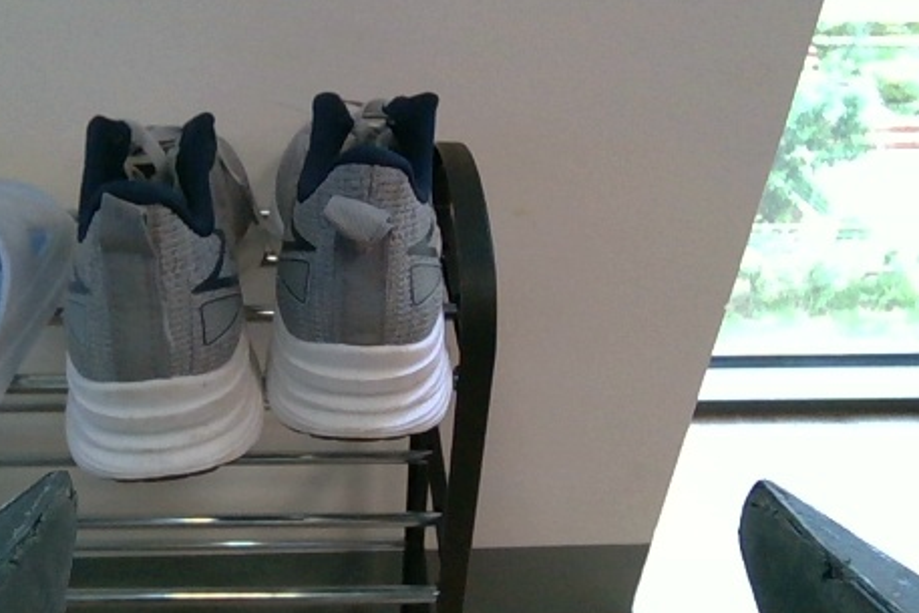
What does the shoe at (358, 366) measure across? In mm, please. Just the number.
65
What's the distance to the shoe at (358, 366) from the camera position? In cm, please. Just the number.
30.6
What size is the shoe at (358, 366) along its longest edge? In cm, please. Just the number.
12.9
